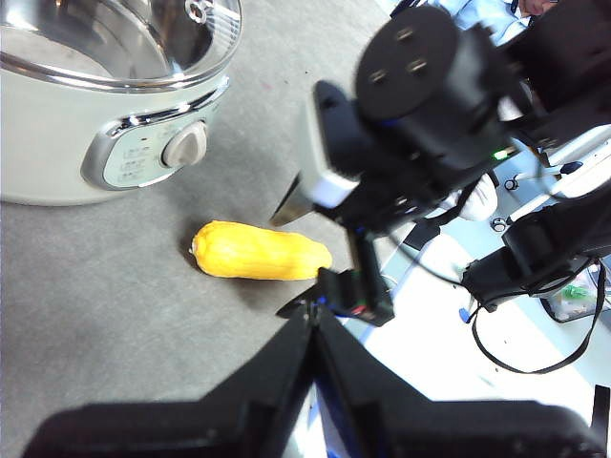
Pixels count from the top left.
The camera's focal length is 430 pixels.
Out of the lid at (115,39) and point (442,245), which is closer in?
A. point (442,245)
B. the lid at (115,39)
B

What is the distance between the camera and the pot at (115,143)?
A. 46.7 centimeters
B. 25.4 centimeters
B

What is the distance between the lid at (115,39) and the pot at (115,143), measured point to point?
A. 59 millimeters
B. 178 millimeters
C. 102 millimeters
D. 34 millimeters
B

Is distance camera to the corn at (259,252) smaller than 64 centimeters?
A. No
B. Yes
B

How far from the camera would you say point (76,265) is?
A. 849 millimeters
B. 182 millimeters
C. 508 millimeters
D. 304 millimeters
D

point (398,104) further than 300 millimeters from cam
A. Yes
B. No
B

